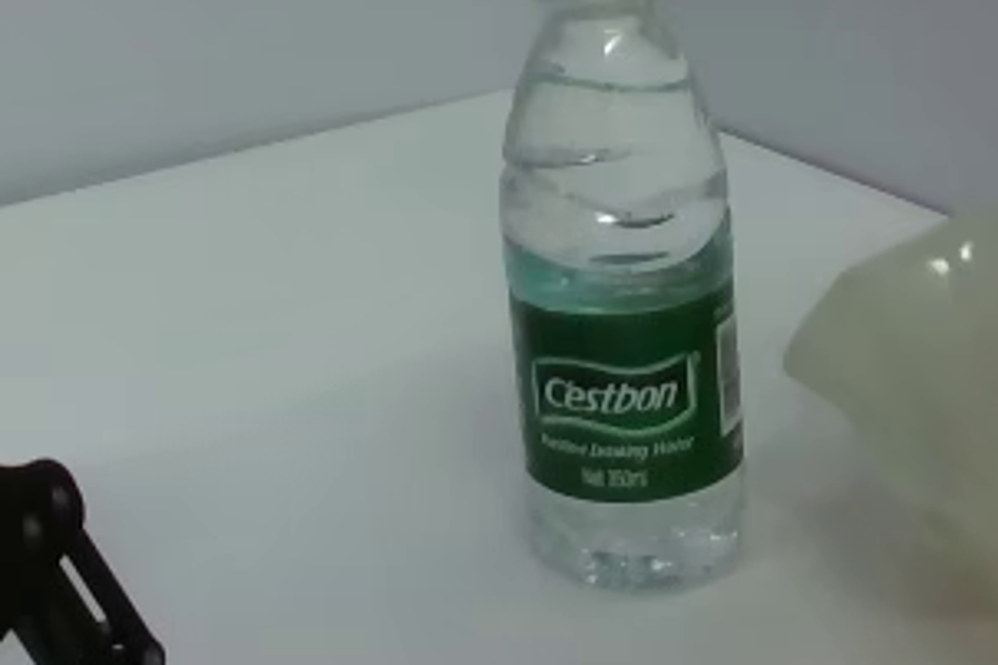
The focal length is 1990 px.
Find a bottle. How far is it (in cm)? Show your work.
Pixel: (622, 302)
Edges: (503, 259), (730, 238)
Apparent span = sqrt((730 - 503)^2 + (259 - 238)^2) = 228 px
Actual span: about 5.9 cm
Distance = focal length * actual span / apparent span = 1990 * 5.9 / 228 = 51.5 cm
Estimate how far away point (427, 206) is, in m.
0.862
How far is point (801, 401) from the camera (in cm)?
64.0
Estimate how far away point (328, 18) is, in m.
0.971
